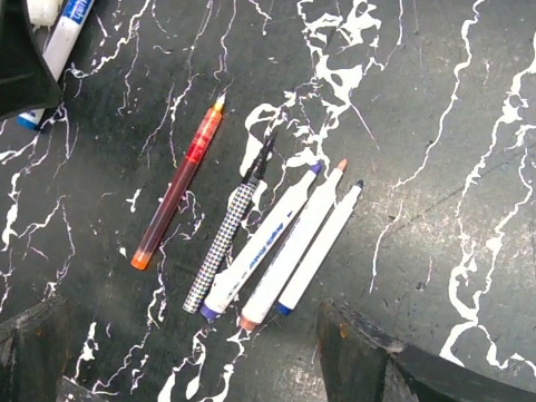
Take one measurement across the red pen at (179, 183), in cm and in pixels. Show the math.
Real size ≈ 12.1 cm
Edge pixels: (137, 267), (225, 96)
Apparent size = √((225 − 137)² + (267 − 96)²) = 192 px
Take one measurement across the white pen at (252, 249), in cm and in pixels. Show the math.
Real size ≈ 11.1 cm
Edge pixels: (203, 316), (316, 164)
Apparent size = √((316 − 203)² + (316 − 164)²) = 189 px
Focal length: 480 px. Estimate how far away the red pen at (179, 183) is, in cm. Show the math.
Distance from the camera = focal length × real size / apparent size = 480 × 12.1 / 192 = 30.2 cm
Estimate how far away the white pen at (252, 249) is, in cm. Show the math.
Distance from the camera = focal length × real size / apparent size = 480 × 11.1 / 189 = 28.2 cm
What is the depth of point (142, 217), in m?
0.320
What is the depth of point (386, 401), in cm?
9.1
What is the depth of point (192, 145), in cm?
30.1
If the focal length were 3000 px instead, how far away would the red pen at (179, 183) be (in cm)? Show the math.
Distance from the camera = focal length × real size / apparent size = 3000 × 12.1 / 192 = 189.1 cm
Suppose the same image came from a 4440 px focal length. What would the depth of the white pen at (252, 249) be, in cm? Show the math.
Distance from the camera = focal length × real size / apparent size = 4440 × 11.1 / 189 = 260.8 cm
